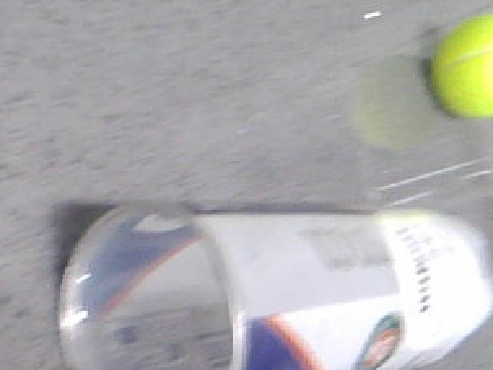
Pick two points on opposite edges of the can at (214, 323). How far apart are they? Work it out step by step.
Physical size ≈ 16.0 cm
Opposite edges: (59, 321), (475, 328)
Size in the image = √((475 − 59)² + (328 − 321)²) = 416 px
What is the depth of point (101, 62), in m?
0.320
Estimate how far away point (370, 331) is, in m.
0.254
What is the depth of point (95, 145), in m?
0.305
